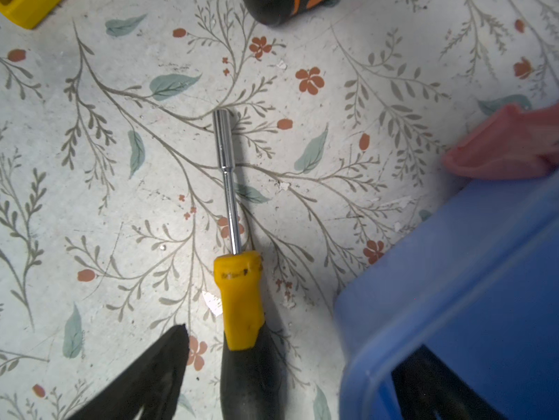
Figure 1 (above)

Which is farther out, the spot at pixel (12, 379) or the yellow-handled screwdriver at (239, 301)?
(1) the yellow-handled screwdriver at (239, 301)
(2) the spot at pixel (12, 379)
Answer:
(2)
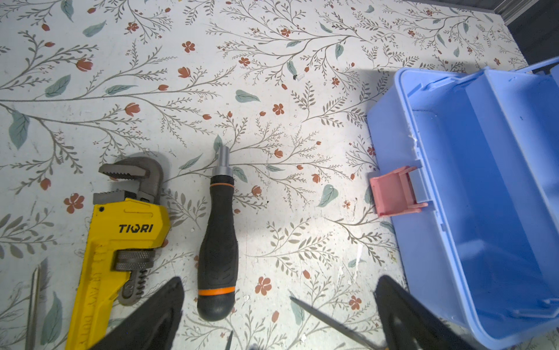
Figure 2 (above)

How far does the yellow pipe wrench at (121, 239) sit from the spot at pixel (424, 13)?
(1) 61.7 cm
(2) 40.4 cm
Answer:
(1)
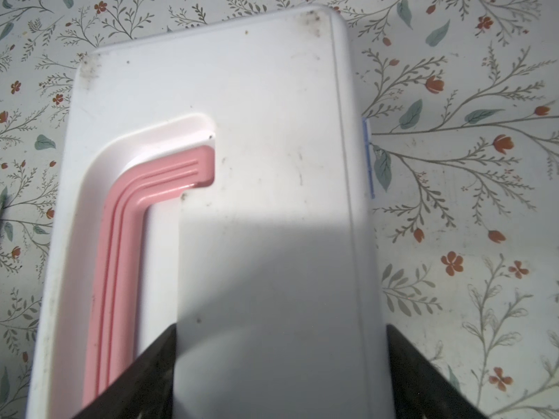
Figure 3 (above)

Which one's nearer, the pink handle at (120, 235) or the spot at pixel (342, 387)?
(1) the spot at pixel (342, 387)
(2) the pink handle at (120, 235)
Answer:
(1)
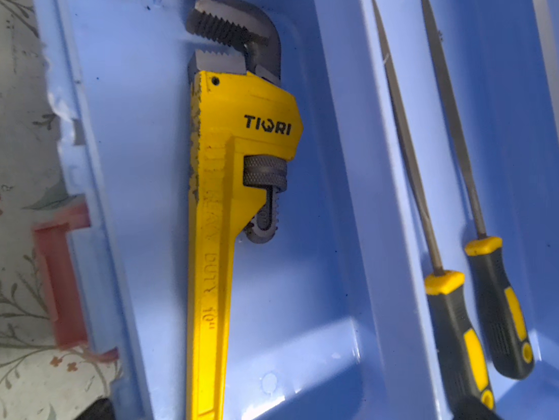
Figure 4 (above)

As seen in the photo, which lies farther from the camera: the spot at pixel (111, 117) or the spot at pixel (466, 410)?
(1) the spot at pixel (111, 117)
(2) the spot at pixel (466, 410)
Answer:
(1)
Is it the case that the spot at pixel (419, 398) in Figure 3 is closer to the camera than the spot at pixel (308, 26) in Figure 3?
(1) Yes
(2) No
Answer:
(1)
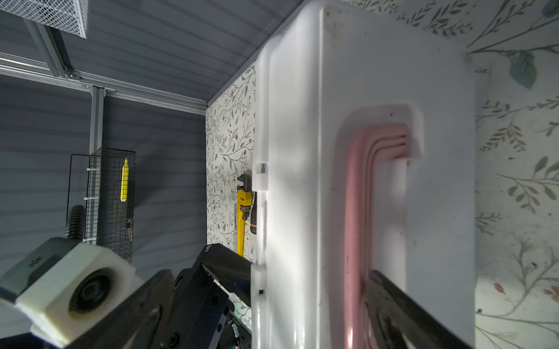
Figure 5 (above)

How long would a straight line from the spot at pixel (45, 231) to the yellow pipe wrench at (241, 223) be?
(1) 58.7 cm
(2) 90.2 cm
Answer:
(1)
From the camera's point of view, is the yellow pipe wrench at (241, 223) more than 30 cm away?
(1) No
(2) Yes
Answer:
(2)
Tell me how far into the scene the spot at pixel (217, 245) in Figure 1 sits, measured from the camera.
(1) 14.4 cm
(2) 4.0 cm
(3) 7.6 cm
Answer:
(1)
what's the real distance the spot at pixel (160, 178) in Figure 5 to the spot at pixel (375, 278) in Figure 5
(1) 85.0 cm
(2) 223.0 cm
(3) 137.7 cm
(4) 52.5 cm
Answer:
(1)
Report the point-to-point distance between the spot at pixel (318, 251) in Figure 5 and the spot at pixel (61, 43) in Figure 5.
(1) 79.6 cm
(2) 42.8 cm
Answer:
(1)
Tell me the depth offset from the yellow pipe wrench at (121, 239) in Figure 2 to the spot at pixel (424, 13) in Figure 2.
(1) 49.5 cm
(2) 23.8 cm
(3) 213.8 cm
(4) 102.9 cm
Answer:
(2)
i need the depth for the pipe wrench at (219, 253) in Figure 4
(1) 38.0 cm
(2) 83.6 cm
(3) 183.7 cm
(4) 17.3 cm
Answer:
(4)
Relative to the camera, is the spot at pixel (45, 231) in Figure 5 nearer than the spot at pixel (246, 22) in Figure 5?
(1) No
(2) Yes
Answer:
(1)
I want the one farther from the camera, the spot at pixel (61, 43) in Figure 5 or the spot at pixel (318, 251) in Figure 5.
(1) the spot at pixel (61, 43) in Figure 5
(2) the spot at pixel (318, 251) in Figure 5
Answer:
(1)
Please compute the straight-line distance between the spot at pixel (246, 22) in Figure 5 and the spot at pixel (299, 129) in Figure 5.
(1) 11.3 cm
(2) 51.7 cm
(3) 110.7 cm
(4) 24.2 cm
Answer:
(2)
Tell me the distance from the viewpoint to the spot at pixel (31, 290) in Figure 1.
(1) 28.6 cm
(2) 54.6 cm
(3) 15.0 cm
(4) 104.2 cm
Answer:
(3)
